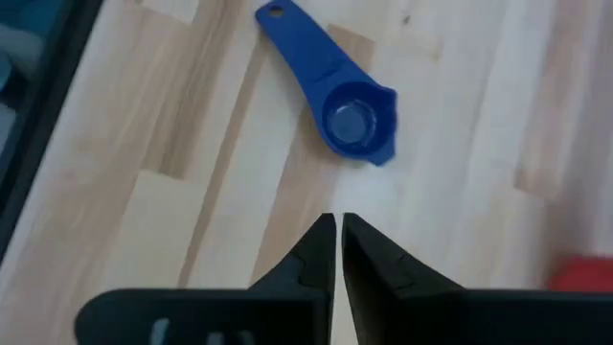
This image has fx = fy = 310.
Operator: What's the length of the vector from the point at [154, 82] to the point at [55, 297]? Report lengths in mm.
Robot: Around 143 millimetres
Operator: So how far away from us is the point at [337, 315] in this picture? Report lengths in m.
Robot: Around 0.211 metres
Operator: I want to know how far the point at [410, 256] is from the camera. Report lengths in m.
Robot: Around 0.073 metres
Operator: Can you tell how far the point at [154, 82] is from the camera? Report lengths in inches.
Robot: Around 7.8 inches
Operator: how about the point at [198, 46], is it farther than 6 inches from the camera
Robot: Yes
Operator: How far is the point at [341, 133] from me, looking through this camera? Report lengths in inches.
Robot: Around 8.6 inches
